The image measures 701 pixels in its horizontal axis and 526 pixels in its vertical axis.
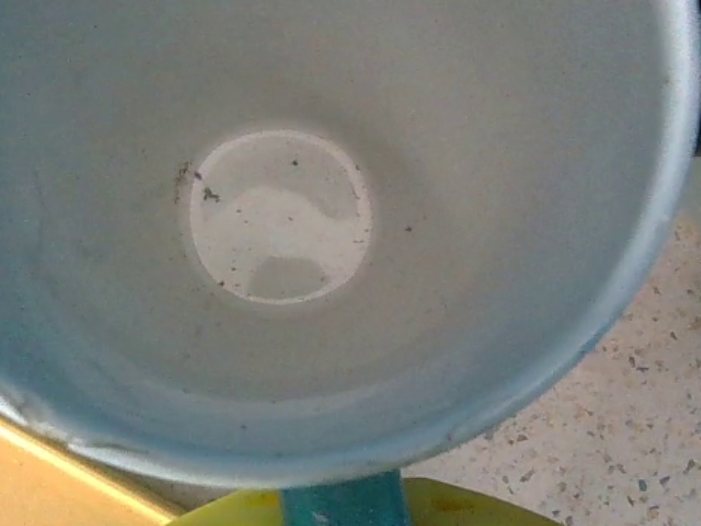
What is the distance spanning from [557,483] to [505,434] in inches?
0.80

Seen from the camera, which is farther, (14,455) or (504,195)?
(14,455)

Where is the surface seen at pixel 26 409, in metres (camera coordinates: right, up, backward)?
(-0.027, -0.012, -0.049)

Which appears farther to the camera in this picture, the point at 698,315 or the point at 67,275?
the point at 698,315

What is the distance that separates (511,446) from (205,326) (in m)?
0.106

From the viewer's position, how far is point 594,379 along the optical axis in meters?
0.172

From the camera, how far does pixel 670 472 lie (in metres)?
0.169

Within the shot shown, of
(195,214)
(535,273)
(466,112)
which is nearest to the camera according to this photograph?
(535,273)

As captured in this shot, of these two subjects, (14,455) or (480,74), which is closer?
(480,74)

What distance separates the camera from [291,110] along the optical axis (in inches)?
5.17

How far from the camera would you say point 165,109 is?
0.112 m

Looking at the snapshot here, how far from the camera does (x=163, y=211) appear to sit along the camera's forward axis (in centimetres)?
12.0

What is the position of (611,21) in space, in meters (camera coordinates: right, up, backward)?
(0.030, 0.027, -0.067)

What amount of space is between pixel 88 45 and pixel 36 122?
1.5 cm

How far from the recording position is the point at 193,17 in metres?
0.099

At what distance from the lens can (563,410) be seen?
0.557 ft

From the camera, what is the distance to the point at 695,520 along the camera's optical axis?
0.168m

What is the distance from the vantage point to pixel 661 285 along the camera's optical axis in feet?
0.581

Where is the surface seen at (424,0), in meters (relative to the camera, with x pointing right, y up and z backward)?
(0.011, 0.040, -0.090)

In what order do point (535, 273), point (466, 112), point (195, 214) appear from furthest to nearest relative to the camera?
point (195, 214)
point (466, 112)
point (535, 273)

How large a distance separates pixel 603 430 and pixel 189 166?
136mm

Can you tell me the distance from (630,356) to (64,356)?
160 mm

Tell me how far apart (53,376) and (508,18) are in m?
0.071
